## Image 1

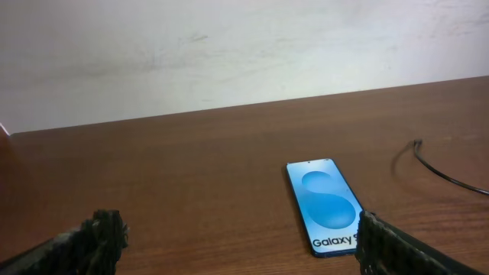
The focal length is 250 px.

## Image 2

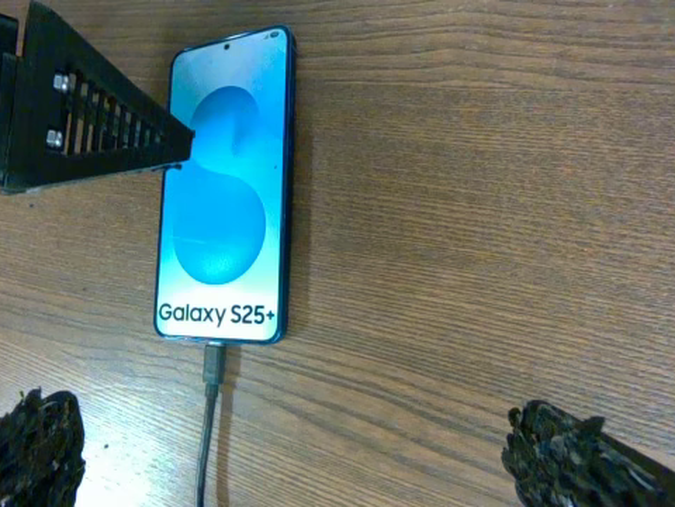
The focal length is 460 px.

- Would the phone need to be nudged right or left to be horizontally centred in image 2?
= right
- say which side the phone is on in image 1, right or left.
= right
